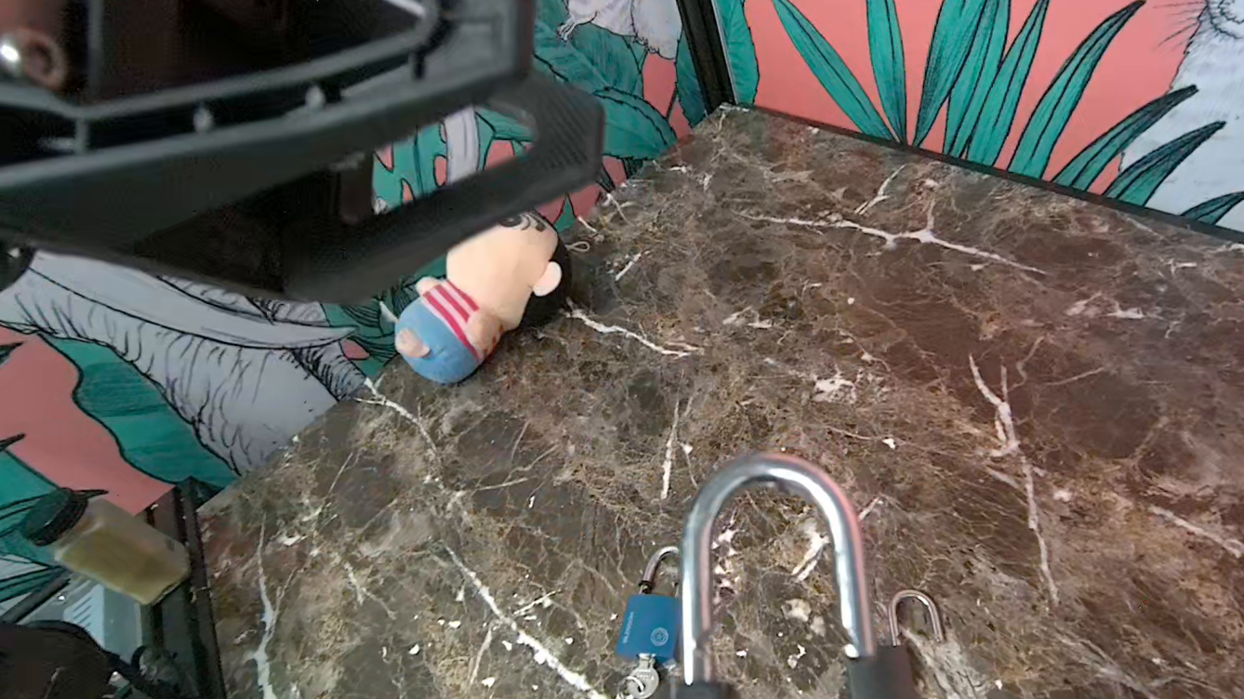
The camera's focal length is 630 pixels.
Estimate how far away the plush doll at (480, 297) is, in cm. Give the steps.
True span ~ 16.7 cm
Endpoints: (401, 354), (560, 241)
Apparent span = sqrt((560 - 401)**2 + (354 - 241)**2) = 195 px
Depth = focal length * true span / apparent span = 630 * 16.7 / 195 = 54.0 cm
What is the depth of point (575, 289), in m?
0.63
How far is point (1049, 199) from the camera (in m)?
0.49
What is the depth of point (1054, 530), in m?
0.34
